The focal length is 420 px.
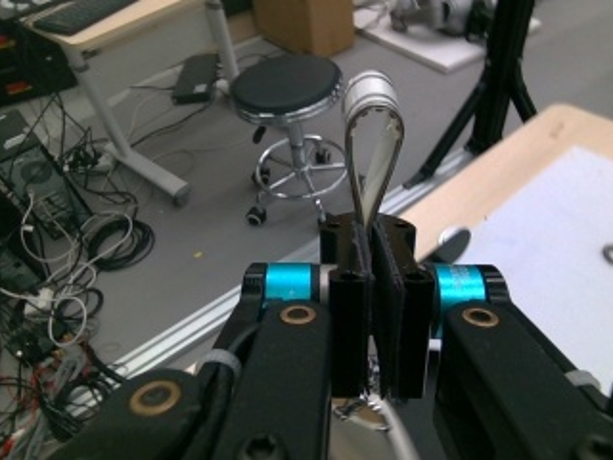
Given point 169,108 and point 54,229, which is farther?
point 169,108

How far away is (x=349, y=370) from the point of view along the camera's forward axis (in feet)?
0.28

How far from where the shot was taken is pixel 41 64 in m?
2.26

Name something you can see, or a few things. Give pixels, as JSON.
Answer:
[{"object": "silver metal cap", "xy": [372, 144]}]

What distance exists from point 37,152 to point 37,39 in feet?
4.15

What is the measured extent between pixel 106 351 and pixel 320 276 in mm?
1270

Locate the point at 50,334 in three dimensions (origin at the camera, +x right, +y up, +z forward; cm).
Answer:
(-72.9, -29.9, 121.2)

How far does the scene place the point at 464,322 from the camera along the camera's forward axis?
69 mm

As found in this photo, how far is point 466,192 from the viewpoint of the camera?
21.07 inches

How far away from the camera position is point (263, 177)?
1481mm

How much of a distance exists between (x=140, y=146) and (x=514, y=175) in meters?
1.66

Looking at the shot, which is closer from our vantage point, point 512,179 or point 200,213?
point 512,179

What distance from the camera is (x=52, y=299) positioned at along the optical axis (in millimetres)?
1285

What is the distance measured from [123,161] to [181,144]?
0.26 meters

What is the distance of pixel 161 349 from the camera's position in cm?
115.1

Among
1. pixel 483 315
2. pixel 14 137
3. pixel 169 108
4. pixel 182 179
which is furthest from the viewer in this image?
pixel 169 108

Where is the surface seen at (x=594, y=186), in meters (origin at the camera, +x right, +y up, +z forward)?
(0.351, 0.052, 0.487)

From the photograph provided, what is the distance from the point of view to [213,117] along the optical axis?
6.379 feet
